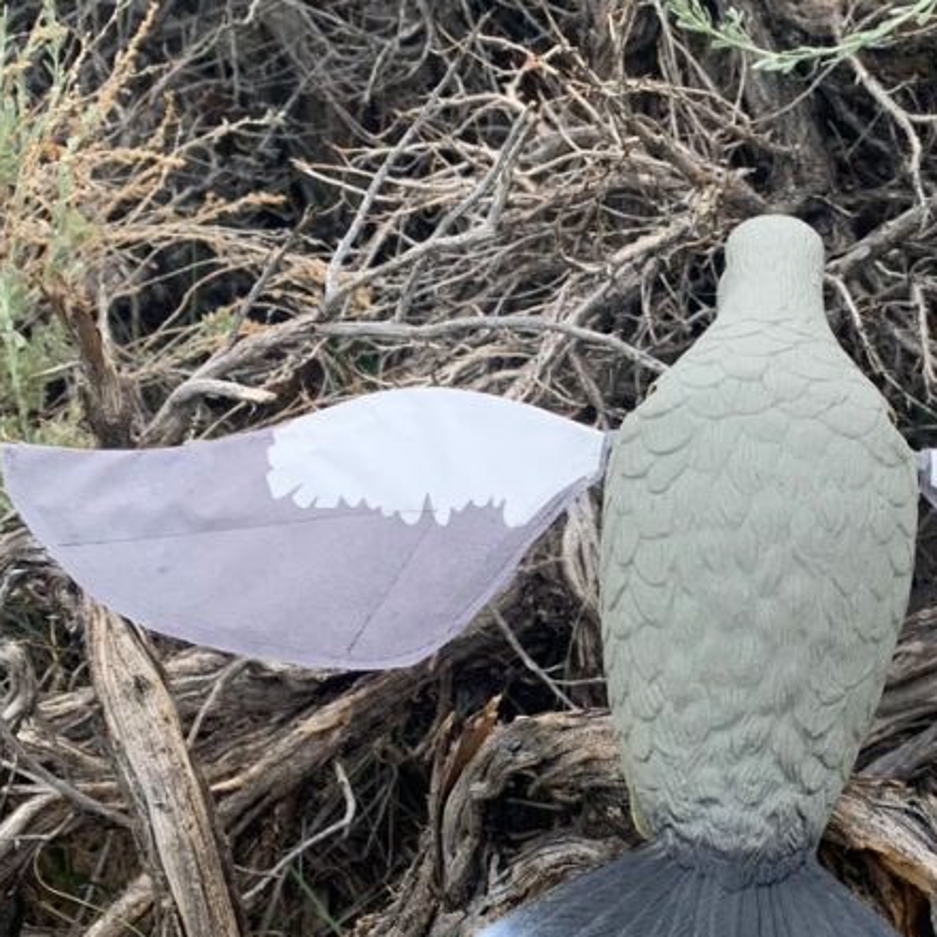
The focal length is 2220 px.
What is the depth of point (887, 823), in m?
0.815
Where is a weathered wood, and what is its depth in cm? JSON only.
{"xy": [175, 814], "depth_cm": 84.2}
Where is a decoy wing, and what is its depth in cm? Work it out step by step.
Pixel: (315, 523)
Edge pixels: (45, 544), (598, 474)
Size in pixels = sqrt((598 - 45)**2 + (544 - 474)**2) = 557 px
Real size ~ 18.9 cm
Distance = focal length * real size / size in pixels = 2220 * 18.9 / 557 = 75.3 cm
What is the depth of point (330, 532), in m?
0.755
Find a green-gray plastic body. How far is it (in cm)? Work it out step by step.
Pixel: (757, 564)
Edge pixels: (731, 859), (782, 219)
Size in pixels = sqrt((782 - 731)**2 + (859 - 219)**2) = 642 px
Real size ~ 20.9 cm
Distance = focal length * real size / size in pixels = 2220 * 20.9 / 642 = 72.3 cm
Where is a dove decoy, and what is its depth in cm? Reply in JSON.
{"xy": [721, 674], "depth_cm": 71.5}
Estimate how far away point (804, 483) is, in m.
0.720
